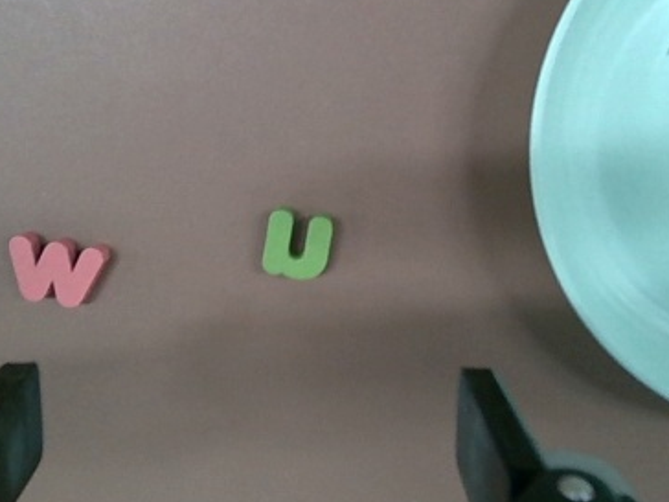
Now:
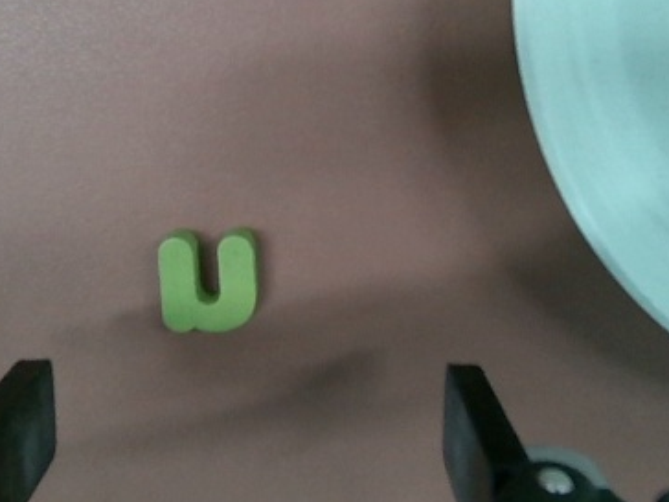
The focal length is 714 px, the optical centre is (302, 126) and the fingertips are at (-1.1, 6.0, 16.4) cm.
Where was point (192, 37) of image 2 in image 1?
[319, 81]
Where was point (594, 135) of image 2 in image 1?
[574, 213]
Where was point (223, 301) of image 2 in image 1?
[305, 259]
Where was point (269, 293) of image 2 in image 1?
[336, 262]
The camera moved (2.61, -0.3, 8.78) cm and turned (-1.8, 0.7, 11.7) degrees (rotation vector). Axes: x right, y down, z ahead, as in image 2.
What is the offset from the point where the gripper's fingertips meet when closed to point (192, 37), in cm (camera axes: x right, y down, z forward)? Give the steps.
Same point in image 1: (319, 81)
Lens distortion: small
Without the rotation = (319, 81) rotated by (1.8, -0.7, -11.7) degrees = (299, 57)
Disparity in x = 299 - 192 = 107 px
Pixels from centre = 299 - 302 = -3 px
Depth = (focal length * move right - pixels from centre * move ahead) / disparity = (714 * 2.61 - (-3) * 8.78) / 107 = (1863.54 - (-26.34)) / 107 = 1889.88 / 107 = 17.7 cm
Right of the camera = (x - centre x) * depth / focal length = (192 - 302) * 17.7 / 714 = -2.7 cm
Down from the camera = (y - centre y) * depth / focal length = (37 - 126) * 17.7 / 714 = -2.2 cm
Offset = (right, down, depth) - fingertips = (-2.7, -2.2, 17.7) - (-1.1, 6.0, 16.4) = (-1.6, -8.2, 1.3) cm
Between the fingers? no
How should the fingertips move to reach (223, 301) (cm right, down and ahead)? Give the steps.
Same point in image 1: (305, 259)
Lens distortion: small
Without the rotation = (305, 259) rotated by (1.8, -0.7, -11.7) degrees = (321, 234)
Disparity in x = 321 - 223 = 98 px
Pixels from centre = 321 - 302 = 19 px
Depth = (focal length * move right - pixels from centre * move ahead) / disparity = (714 * 2.61 - 19 * 8.78) / 98 = (1863.54 - 166.82) / 98 = 1696.72 / 98 = 17.3 cm
Right of the camera = (x - centre x) * depth / focal length = (223 - 302) * 17.3 / 714 = -1.9 cm
Down from the camera = (y - centre y) * depth / focal length = (301 - 126) * 17.3 / 714 = 4.2 cm
Offset = (right, down, depth) - fingertips = (-1.9, 4.2, 17.3) - (-1.1, 6.0, 16.4) = (-0.8, -1.8, 0.9) cm
Between the fingers? maybe
